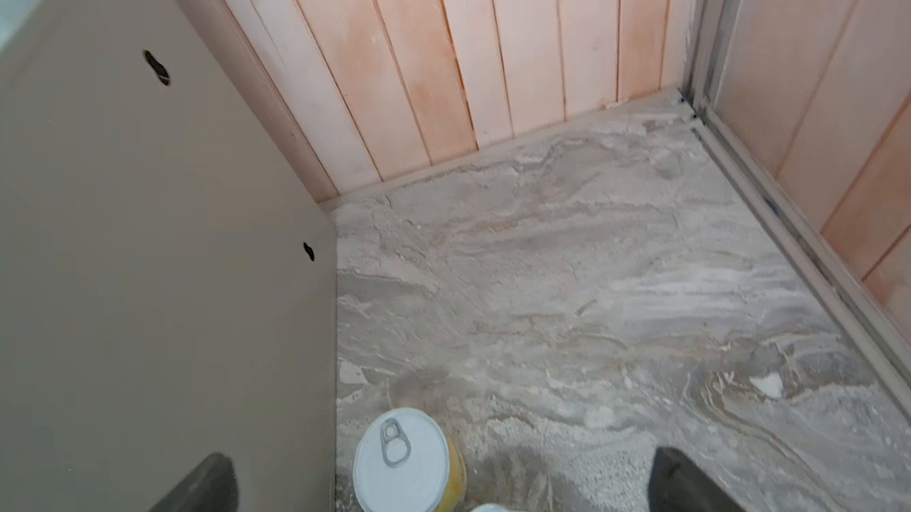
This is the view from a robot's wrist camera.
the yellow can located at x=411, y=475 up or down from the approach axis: Down.
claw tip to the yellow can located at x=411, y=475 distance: 0.268 metres.
